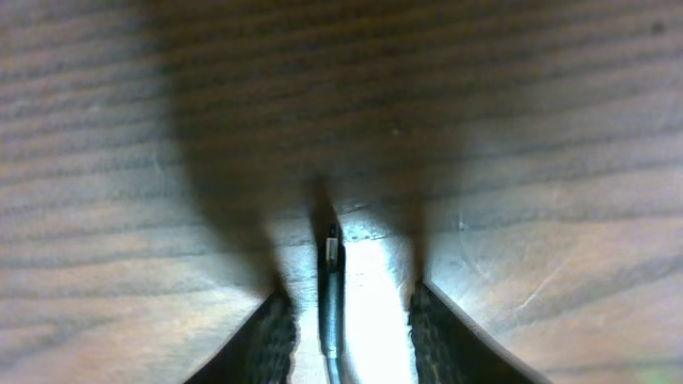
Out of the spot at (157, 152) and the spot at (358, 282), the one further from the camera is the spot at (358, 282).
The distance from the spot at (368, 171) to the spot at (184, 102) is 0.039 m.
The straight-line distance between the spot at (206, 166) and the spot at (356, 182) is 0.032 m.
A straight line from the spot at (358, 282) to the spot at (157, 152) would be 0.057 m long.
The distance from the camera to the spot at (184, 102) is 0.066 m.
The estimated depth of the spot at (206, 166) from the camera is 0.074 m.
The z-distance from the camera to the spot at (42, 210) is 0.078 m.
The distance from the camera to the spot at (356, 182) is 0.076 m.
